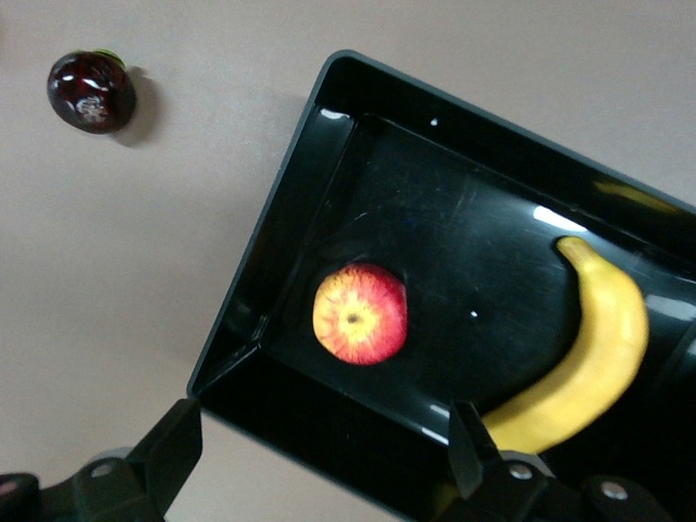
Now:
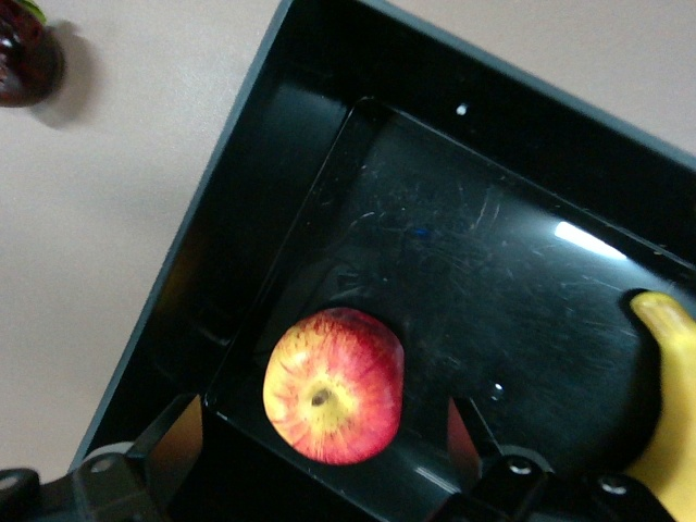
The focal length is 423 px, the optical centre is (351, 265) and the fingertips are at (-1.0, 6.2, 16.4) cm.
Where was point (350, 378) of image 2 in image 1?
[372, 302]
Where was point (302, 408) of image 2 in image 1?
[342, 325]
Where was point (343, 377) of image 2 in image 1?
[367, 302]
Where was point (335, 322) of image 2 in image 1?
[359, 268]
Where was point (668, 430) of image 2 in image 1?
[586, 327]
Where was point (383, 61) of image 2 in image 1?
[382, 94]
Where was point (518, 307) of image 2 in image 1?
[482, 254]
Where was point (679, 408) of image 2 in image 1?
[591, 311]
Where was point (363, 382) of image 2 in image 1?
[381, 304]
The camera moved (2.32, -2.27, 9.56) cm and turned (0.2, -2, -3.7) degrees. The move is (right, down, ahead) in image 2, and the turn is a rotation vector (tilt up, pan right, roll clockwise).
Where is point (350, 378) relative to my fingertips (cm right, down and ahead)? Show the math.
Match in image 1: (372, 302)
Lens distortion: small
Without the rotation = (372, 302) rotated by (-0.2, 2, 3.7) degrees = (384, 305)
Disparity in y = 305 - 378 = -73 px
Pixels from centre = 305 - 265 = 40 px
Depth = (focal length * move down - pixels from centre * move ahead) / disparity = (423 * (-2.27) - 40 * 9.56) / (-73) = (-960.21 - 382.4) / (-73) = -1342.61 / (-73) = 18.4 cm
Right of the camera = (x - centre x) * depth / focal length = (350 - 351) * 18.4 / 423 = 0.0 cm
Down from the camera = (y - centre y) * depth / focal length = (378 - 265) * 18.4 / 423 = 4.9 cm
Offset = (right, down, depth) - fingertips = (0.0, 4.9, 18.4) - (-1.0, 6.2, 16.4) = (1.0, -1.3, 2.0) cm
Between the fingers? no
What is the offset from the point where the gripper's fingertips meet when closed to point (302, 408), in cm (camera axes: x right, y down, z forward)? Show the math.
Match in image 1: (342, 325)
Lens distortion: small
Without the rotation = (342, 325) rotated by (-0.2, 2, 3.7) degrees = (353, 326)
Disparity in y = 326 - 408 = -82 px
Pixels from centre = 326 - 265 = 61 px
Depth = (focal length * move down - pixels from centre * move ahead) / disparity = (423 * (-2.27) - 61 * 9.56) / (-82) = (-960.21 - 583.16) / (-82) = -1543.37 / (-82) = 18.8 cm
Right of the camera = (x - centre x) * depth / focal length = (302 - 351) * 18.8 / 423 = -2.2 cm
Down from the camera = (y - centre y) * depth / focal length = (408 - 265) * 18.8 / 423 = 6.4 cm
Offset = (right, down, depth) - fingertips = (-2.2, 6.4, 18.8) - (-1.0, 6.2, 16.4) = (-1.2, 0.2, 2.4) cm
Between the fingers? no
